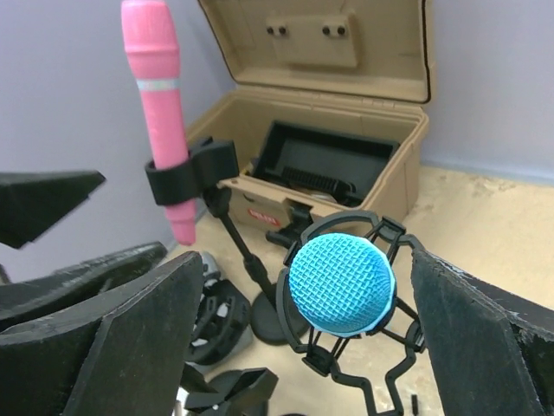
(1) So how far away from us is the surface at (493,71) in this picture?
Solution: Roughly 55.3 cm from the viewpoint.
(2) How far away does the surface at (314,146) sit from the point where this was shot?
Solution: Roughly 74.5 cm.
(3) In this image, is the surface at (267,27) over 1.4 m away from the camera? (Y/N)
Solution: N.
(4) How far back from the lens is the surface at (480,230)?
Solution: The surface at (480,230) sits about 59.4 cm away.
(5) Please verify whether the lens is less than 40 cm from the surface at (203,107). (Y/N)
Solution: N.
